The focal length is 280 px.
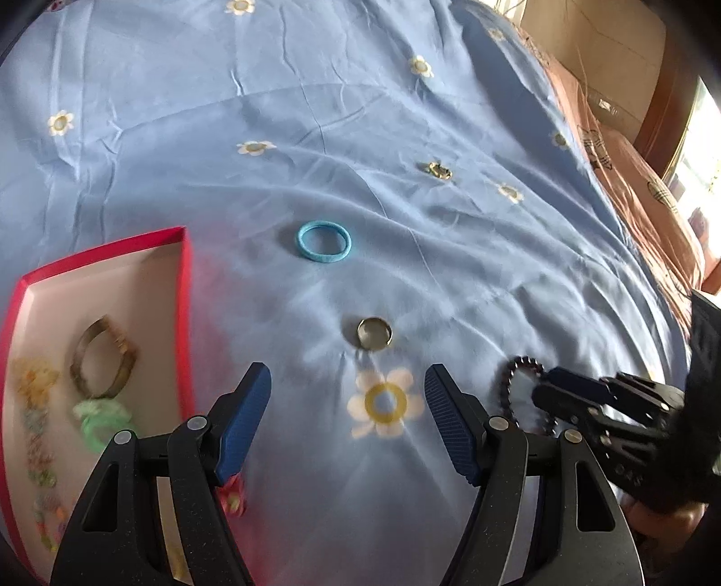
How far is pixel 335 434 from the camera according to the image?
13.9 centimetres

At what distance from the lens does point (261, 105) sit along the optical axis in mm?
307

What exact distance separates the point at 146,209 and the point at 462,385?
309mm

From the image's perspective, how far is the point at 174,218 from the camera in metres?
0.209

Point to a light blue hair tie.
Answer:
(323,241)

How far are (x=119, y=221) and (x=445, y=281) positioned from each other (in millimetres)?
318

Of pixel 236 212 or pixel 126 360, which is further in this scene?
pixel 236 212

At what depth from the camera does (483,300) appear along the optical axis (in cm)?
20.2

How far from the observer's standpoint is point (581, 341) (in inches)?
6.85

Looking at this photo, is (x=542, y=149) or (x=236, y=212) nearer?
(x=236, y=212)

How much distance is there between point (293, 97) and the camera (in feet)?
1.046

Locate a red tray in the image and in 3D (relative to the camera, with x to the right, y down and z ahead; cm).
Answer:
[185,289], at (-11.0, -0.5, 16.6)

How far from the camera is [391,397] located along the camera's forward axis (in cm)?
15.5

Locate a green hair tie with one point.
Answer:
[104,419]

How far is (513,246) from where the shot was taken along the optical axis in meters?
0.236

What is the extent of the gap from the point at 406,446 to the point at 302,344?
0.088 metres

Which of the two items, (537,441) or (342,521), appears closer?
(537,441)

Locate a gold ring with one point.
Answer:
[374,332]

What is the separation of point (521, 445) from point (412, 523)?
0.292 feet

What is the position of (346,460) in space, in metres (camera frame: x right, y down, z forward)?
(0.000, 0.087, 0.130)

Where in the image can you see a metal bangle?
[105, 356]

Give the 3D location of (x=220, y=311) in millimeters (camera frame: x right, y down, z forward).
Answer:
(-86, 11, 175)
